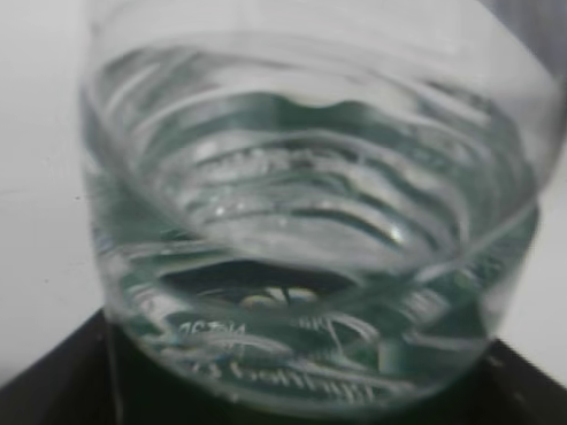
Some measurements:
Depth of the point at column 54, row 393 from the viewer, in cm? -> 8.1 cm
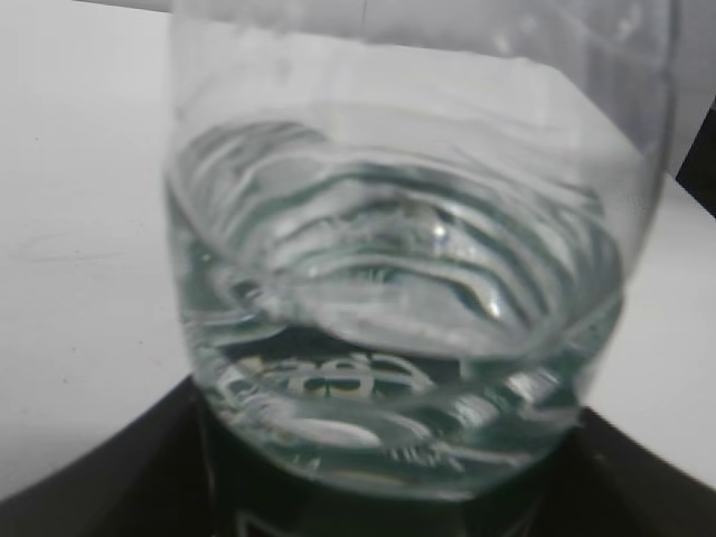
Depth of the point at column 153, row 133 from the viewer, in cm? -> 27.9 cm
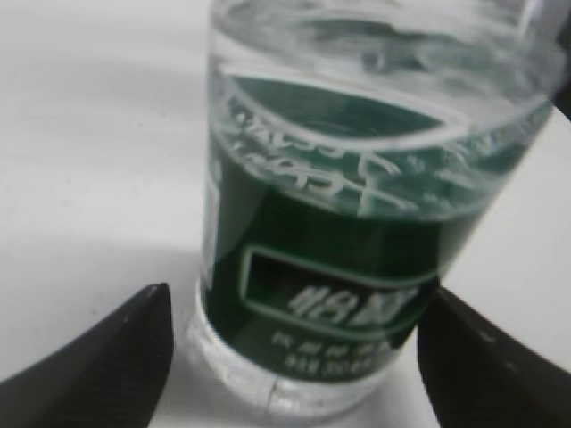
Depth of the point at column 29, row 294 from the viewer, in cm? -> 12.3 cm
